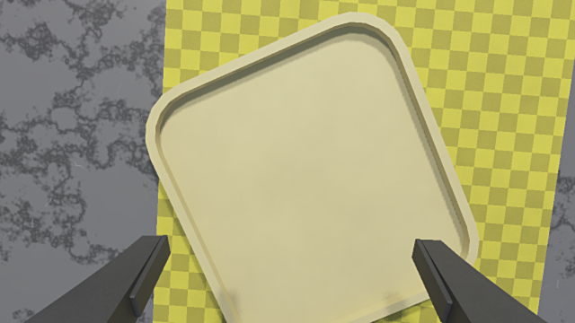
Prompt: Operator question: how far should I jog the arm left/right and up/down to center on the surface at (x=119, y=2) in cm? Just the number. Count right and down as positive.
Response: [-10.9, -8.0]

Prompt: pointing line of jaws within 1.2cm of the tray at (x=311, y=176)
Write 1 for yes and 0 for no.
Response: 0

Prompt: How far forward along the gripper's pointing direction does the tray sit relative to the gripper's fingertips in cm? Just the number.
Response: 9.2

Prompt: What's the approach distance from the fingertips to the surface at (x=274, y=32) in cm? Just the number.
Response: 12.7

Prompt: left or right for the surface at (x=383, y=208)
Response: right

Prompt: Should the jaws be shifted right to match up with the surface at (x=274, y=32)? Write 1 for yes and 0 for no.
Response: 0

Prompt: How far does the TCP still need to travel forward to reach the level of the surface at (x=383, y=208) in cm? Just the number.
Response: 8.5

